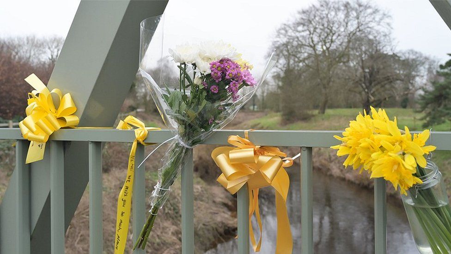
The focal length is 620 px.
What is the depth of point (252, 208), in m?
1.34
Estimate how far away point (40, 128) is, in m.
1.55
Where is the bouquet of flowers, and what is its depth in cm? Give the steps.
Position in the image: (196, 105)
Opposite edges: (135, 247), (222, 42)
Apparent size = √((222 − 135)² + (247 − 42)²) = 223 px
Real size ≈ 47.2 cm
Distance = focal length × real size / apparent size = 620 × 47.2 / 223 = 131.2 cm
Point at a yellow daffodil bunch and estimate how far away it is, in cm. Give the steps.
Position in the image: (384, 148)
Opposite edges: (344, 132), (425, 166)
Apparent size = √((425 − 344)² + (166 − 132)²) = 88 px
Real size ≈ 16.0 cm
Distance = focal length × real size / apparent size = 620 × 16.0 / 88 = 112.7 cm
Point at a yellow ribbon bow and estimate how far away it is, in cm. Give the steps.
Position in the image: (45, 116)
Opposite edges: (33, 161), (53, 89)
Apparent size = √((53 − 33)² + (161 − 89)²) = 75 px
Real size ≈ 19.0 cm
Distance = focal length × real size / apparent size = 620 × 19.0 / 75 = 157.1 cm
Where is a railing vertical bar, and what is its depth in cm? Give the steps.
Position in the image: (57, 196)
Opposite edges: (56, 141), (57, 253)
Apparent size = √((57 − 56)² + (253 − 141)²) = 112 px
Real size ≈ 28.1 cm
Distance = focal length × real size / apparent size = 620 × 28.1 / 112 = 155.6 cm
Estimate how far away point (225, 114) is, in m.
1.34
